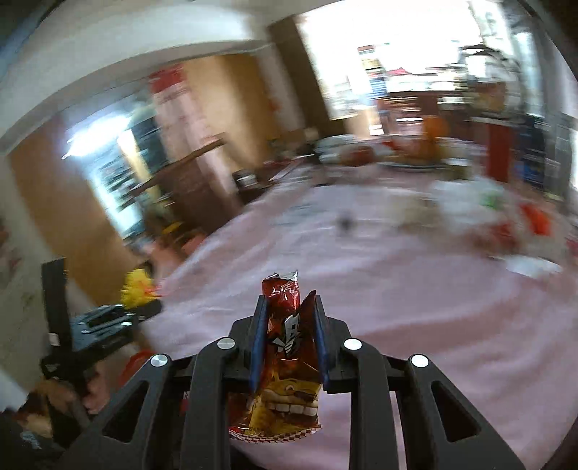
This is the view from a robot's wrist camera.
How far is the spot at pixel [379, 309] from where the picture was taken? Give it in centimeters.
About 23.7 centimeters from the camera.
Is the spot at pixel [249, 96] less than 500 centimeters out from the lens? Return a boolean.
true
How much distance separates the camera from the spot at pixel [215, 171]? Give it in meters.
I'd estimate 1.827 meters.
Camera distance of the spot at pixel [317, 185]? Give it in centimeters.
Approximately 56.5 centimeters.
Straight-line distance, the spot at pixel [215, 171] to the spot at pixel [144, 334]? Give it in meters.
Somewhere around 1.769 meters.
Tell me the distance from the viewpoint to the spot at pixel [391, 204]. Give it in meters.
Roughly 0.392 meters from the viewpoint.
